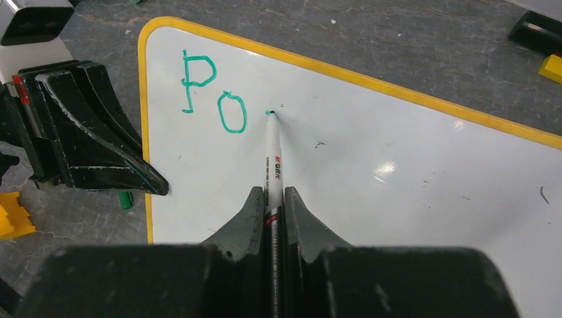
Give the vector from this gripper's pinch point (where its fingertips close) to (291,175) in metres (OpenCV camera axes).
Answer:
(0.010, -0.006, 0.058)

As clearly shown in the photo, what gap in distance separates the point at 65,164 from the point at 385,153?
249 mm

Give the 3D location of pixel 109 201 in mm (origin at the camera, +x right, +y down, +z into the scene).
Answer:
(-233, 56, 389)

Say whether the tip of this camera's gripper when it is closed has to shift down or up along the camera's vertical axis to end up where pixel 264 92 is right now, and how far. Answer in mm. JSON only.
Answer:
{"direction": "up", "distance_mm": 60}

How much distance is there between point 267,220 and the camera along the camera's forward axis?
10.0 centimetres

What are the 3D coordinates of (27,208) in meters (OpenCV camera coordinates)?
(-0.352, 0.067, 0.395)

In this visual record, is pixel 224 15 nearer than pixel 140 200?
No

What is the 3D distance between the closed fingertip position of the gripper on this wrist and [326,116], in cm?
6.1

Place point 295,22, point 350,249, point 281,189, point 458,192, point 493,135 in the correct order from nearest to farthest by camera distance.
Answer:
point 350,249 < point 281,189 < point 493,135 < point 458,192 < point 295,22

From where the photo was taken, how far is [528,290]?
0.197 metres

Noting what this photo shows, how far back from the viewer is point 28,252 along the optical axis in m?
0.380

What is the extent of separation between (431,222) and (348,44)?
309 millimetres

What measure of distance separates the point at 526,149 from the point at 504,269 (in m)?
0.091

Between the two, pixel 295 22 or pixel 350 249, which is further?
pixel 295 22

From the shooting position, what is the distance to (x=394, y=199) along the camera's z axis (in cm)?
19.2

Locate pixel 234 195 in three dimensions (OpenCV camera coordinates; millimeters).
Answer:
(-37, 29, 234)

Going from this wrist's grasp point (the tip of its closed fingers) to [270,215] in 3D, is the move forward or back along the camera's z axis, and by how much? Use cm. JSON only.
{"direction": "back", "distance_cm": 4.5}

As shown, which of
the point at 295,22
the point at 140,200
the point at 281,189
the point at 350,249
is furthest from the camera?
the point at 295,22

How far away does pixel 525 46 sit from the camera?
1.283 feet

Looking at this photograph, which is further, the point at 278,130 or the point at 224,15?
the point at 224,15

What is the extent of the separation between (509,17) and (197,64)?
1.519ft

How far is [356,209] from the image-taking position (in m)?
0.205

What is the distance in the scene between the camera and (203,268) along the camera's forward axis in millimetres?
33

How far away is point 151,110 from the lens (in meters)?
0.217

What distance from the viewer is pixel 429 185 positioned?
0.180 metres

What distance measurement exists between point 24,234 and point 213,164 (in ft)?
1.139
